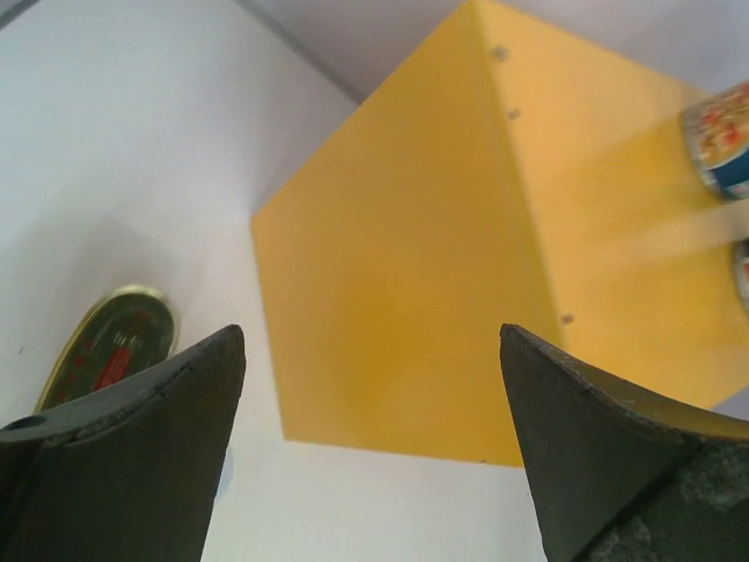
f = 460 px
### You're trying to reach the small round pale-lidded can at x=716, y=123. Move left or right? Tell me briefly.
Right, that's it.

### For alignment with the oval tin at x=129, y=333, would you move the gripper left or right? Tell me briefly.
Easy: left.

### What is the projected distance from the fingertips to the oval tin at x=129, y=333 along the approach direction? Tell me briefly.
109 mm forward.

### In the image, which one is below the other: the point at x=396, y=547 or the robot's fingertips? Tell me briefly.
The point at x=396, y=547 appears below the robot's fingertips in the image.

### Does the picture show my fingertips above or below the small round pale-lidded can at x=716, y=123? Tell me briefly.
In the picture, the fingertips are below the small round pale-lidded can at x=716, y=123.

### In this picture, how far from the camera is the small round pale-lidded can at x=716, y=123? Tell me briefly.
That's 328 mm.

